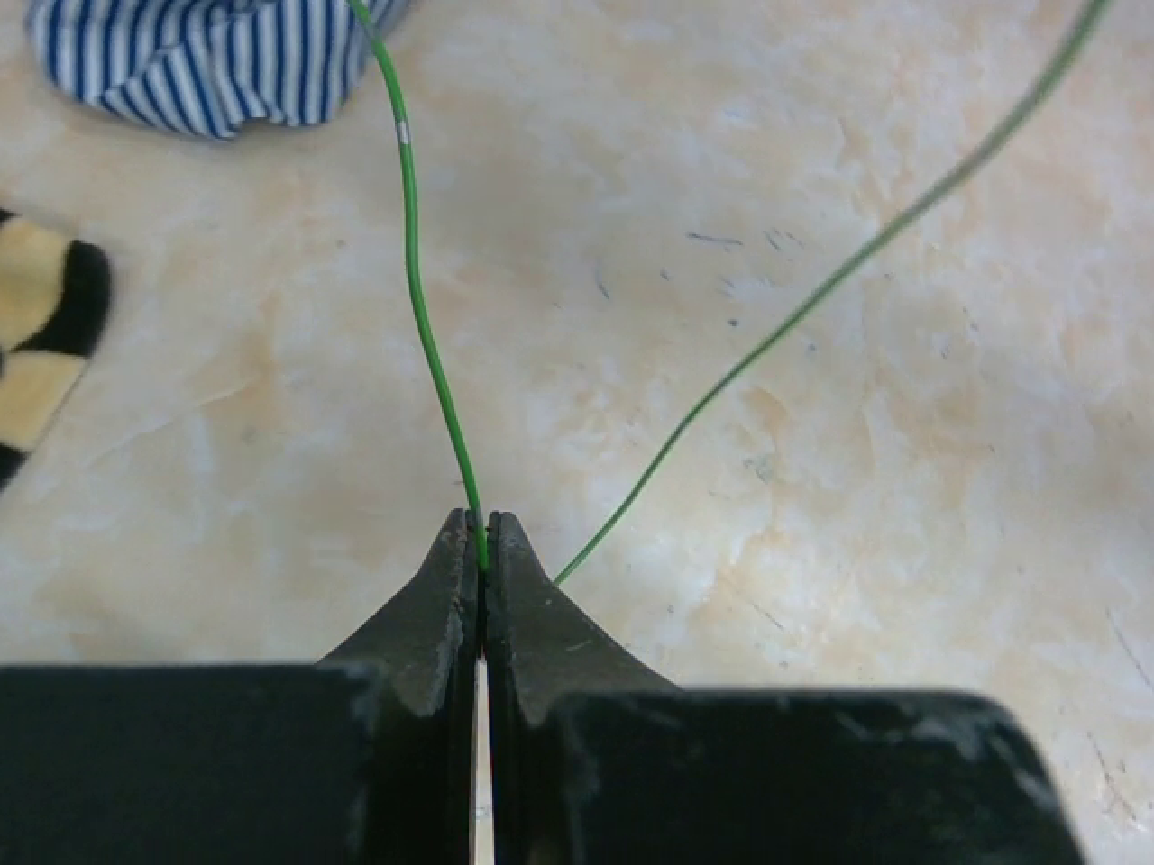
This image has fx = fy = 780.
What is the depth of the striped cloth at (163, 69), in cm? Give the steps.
Real size ≈ 12.4 cm
Opposite edges: (44, 69), (363, 69)
Size in pixels = 363 - 44 = 319 px
Distance from the camera = focal length · real size / size in pixels = 780 · 12.4 / 319 = 30.3 cm
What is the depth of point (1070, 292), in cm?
34.8
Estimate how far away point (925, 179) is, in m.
0.356
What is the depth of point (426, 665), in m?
0.078
